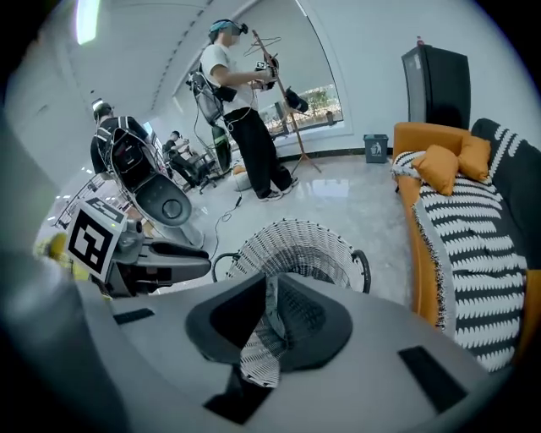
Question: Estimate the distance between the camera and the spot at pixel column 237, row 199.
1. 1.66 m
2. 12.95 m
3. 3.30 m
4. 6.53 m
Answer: 1

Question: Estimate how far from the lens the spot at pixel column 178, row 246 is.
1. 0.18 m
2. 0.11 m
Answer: 1

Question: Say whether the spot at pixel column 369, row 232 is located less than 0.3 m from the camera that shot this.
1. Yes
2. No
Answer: 2

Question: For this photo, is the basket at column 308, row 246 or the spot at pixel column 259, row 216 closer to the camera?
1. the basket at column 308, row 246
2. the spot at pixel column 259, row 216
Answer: 1

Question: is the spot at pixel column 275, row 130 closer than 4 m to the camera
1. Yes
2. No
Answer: 1

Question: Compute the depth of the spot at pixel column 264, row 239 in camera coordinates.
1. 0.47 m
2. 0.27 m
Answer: 1

